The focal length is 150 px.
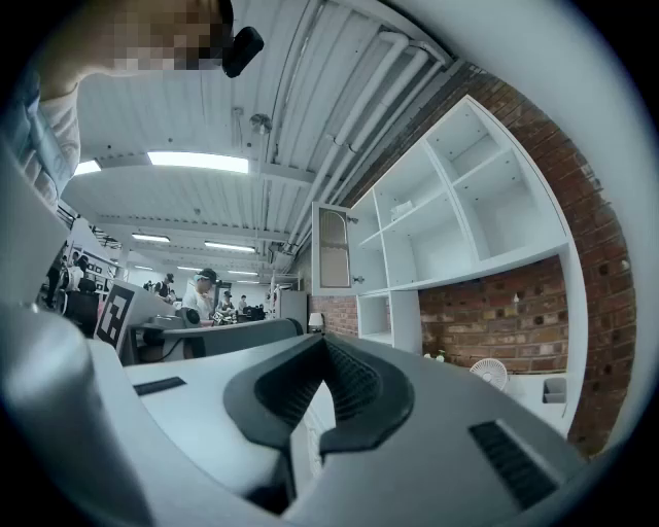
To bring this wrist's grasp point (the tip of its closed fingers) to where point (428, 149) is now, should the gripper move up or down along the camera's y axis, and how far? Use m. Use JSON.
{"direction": "up", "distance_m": 0.540}

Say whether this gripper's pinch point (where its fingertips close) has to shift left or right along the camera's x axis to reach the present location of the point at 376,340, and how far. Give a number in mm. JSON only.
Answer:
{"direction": "right", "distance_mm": 260}

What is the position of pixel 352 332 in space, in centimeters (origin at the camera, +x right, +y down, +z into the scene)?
(25.8, 78.8, 156.3)

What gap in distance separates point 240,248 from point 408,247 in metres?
3.459

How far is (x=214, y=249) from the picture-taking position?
3.747 m

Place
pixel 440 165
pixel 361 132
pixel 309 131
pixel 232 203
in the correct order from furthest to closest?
1. pixel 232 203
2. pixel 309 131
3. pixel 361 132
4. pixel 440 165

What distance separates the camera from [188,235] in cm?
285.6

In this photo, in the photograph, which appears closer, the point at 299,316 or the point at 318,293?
the point at 318,293

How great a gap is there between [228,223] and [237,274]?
160.1 cm

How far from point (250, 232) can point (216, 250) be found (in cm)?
148.1

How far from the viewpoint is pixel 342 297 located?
5.993ft

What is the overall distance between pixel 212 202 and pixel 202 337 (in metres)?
3.126

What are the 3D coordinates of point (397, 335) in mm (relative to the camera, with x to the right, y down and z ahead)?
(333, 363, 668)

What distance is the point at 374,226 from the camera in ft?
3.929

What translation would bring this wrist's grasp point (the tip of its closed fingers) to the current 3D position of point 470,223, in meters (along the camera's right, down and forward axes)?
(0.485, -0.174, 0.306)

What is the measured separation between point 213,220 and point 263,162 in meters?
2.008

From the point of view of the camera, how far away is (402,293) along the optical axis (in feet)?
2.450

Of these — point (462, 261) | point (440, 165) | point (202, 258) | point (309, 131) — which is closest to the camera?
point (440, 165)

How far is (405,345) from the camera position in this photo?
2.199 feet

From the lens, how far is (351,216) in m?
1.129

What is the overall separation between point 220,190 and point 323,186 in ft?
5.505

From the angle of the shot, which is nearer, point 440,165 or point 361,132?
point 440,165

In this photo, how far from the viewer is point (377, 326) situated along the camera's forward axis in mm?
942

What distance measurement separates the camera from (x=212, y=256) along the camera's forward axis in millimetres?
3689

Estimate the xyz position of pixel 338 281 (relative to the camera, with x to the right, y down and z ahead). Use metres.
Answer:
(0.059, 0.135, 0.944)

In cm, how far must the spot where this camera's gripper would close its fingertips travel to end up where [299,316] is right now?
282.6
